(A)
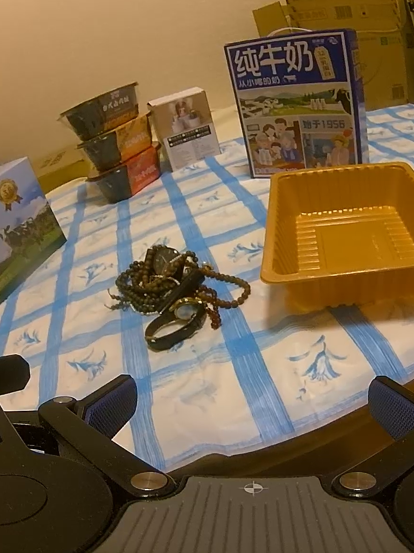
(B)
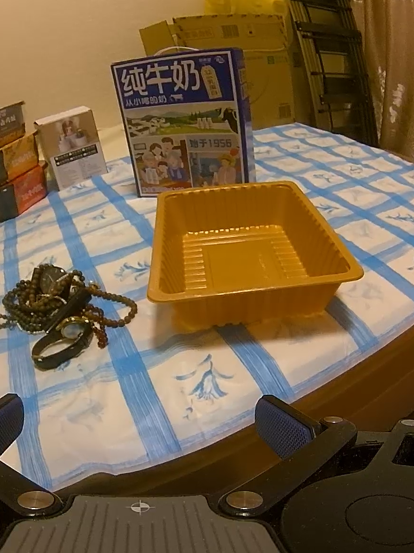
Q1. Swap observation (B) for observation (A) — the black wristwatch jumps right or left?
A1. right

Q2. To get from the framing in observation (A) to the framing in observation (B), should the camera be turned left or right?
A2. right

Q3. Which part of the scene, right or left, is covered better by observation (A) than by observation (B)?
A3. left

